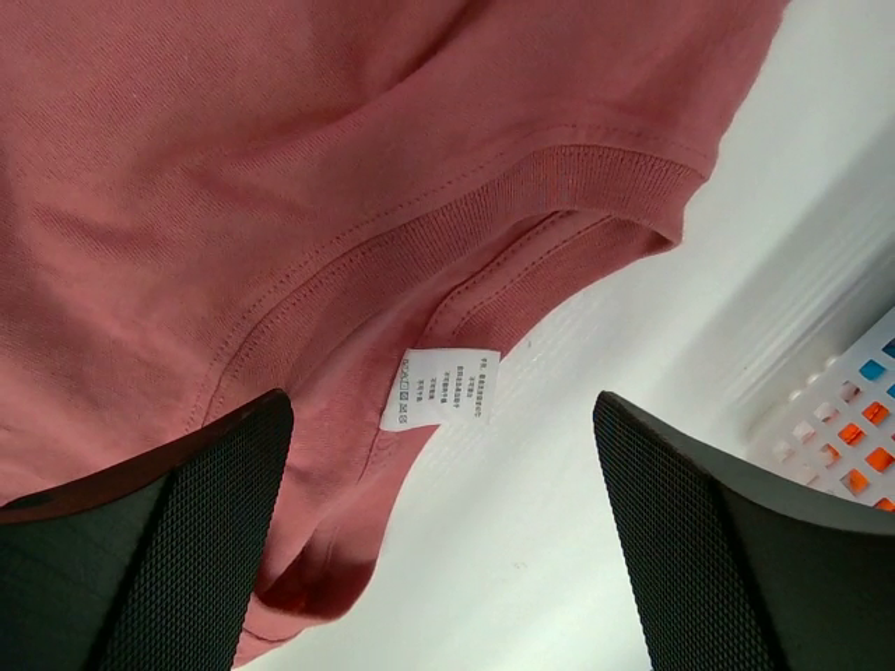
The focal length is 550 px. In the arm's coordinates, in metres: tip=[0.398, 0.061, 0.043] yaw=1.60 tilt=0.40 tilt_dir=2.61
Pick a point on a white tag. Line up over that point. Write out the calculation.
White tag: pixel (442, 385)
Where the gripper would land: (428, 369)
Gap right in the image: about 0.005 m
Gap up in the image: about -0.006 m
Image right, in the arm's axes = (cos(yaw), sin(yaw)) = (cos(1.60), sin(1.60)) = (-0.029, 1.000)
Image up, in the arm's axes = (-sin(yaw), cos(yaw)) = (-1.000, -0.029)
Move = gap right * image right + gap up * image up = 0.005 * (-0.029, 1.000) + (-0.006) * (-1.000, -0.029) = (0.006, 0.005) m
New position = tip + move = (0.398, 0.061) + (0.006, 0.005) = (0.404, 0.066) m
Distance to move = sqrt(0.006^2 + 0.005^2) = 0.008 m
Lined up already (within 0.02 m)? 0.008 < 0.02, so yes
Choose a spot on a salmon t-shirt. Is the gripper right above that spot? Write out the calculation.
Salmon t-shirt: pixel (262, 195)
Where the gripper would land: (428, 369)
Gap right in the image: about -0.039 m
Gap up in the image: about 0.052 m
Image right, in the arm's axes = (cos(yaw), sin(yaw)) = (cos(1.60), sin(1.60)) = (-0.029, 1.000)
Image up, in the arm's axes = (-sin(yaw), cos(yaw)) = (-1.000, -0.029)
Move = gap right * image right + gap up * image up = -0.039 * (-0.029, 1.000) + 0.052 * (-1.000, -0.029) = (-0.051, -0.041) m
New position = tip + move = (0.398, 0.061) + (-0.051, -0.041) = (0.347, 0.020) m
Distance to move = sqrt((-0.051)^2 + (-0.041)^2) = 0.065 m
Lined up (within 0.02 m)? 0.065 >= 0.02, so no
